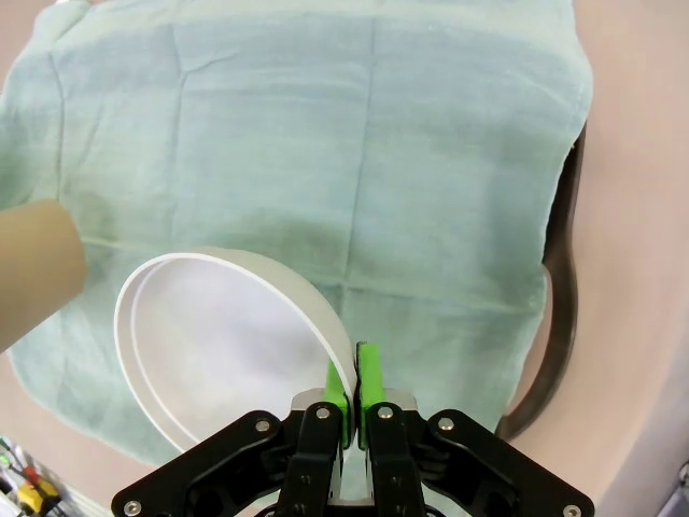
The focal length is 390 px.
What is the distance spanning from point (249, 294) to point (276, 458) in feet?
0.24

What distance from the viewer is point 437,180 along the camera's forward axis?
18.0 centimetres

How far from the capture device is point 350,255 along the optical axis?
7.75 inches

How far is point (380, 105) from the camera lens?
0.17m

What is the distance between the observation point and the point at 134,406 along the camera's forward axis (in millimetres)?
243

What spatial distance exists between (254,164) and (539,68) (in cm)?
14.9

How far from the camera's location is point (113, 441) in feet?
0.79

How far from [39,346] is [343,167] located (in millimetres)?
290

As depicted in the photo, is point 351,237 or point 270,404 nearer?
point 270,404

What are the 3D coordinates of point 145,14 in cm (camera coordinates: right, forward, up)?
(-12.0, 17.3, 14.8)

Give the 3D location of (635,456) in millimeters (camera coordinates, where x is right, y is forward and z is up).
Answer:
(207, 204, -137)

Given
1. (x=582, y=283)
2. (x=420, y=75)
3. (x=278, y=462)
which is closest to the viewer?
(x=278, y=462)

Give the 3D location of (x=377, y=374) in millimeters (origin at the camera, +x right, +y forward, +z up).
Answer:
(9, 129, -37)

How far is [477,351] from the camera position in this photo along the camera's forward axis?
192mm

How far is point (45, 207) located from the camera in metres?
0.19

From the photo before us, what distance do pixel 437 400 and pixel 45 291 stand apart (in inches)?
9.16

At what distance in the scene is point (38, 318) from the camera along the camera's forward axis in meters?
0.18

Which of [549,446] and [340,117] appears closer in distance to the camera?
[340,117]

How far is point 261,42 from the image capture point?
0.17m

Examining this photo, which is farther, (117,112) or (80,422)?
(80,422)

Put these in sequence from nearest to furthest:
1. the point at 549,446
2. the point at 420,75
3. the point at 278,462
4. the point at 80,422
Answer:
the point at 278,462, the point at 420,75, the point at 549,446, the point at 80,422

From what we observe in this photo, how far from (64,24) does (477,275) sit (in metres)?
0.32

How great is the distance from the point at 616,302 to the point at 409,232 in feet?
0.42
